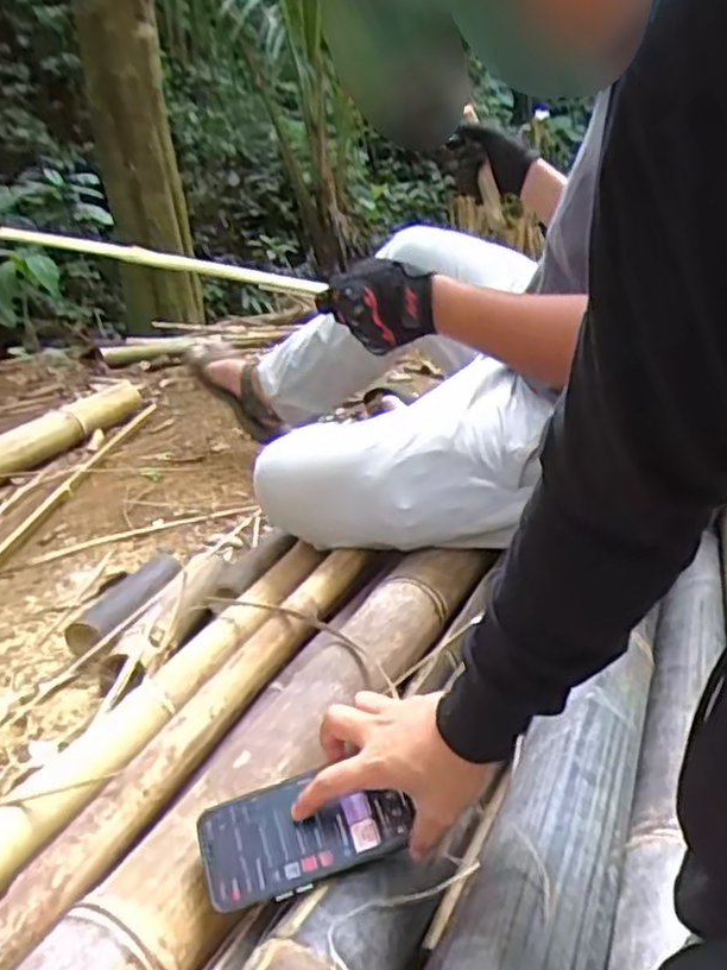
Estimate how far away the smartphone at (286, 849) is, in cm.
56.7
